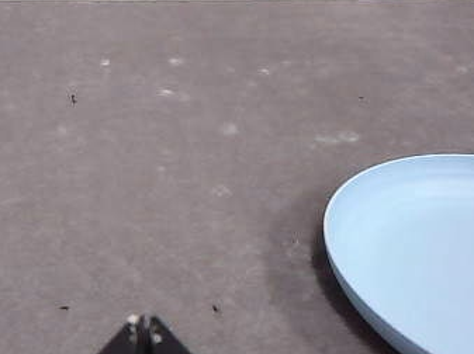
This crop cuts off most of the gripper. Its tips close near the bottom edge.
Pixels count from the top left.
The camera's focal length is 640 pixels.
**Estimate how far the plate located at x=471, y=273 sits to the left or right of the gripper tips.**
0.168 m to the right

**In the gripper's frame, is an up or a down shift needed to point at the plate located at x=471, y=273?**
down

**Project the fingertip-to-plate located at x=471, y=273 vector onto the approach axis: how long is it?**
0.183 m

